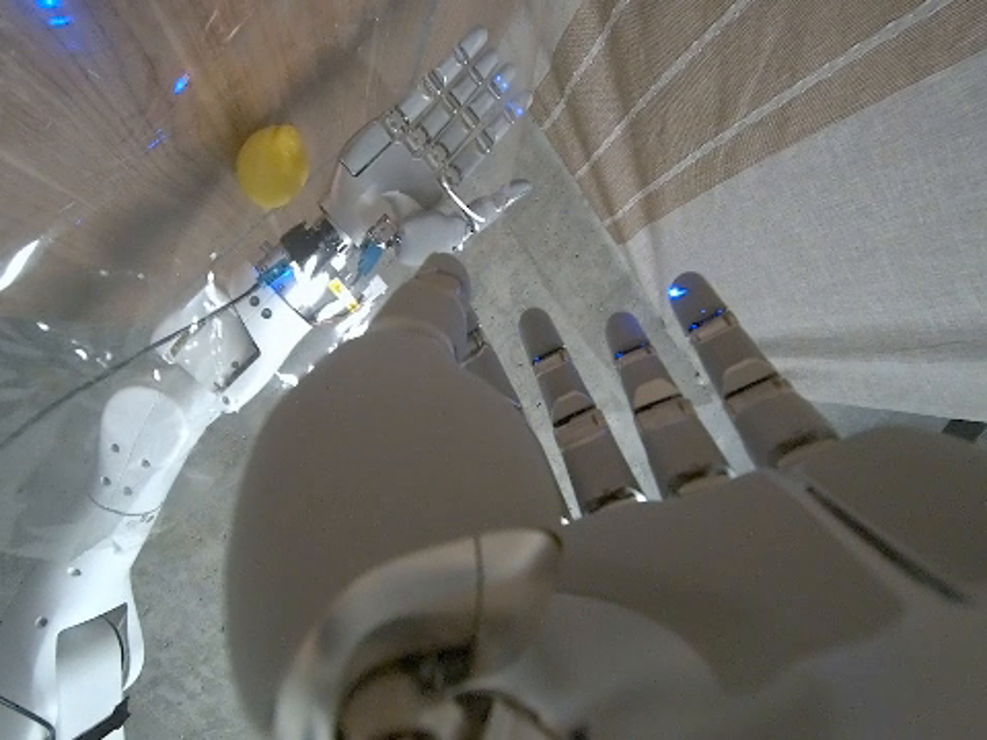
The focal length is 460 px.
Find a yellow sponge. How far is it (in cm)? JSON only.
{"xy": [270, 157], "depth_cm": 39.6}
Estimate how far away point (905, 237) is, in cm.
51.0
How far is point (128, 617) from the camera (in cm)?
45.3
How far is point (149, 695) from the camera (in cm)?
91.7
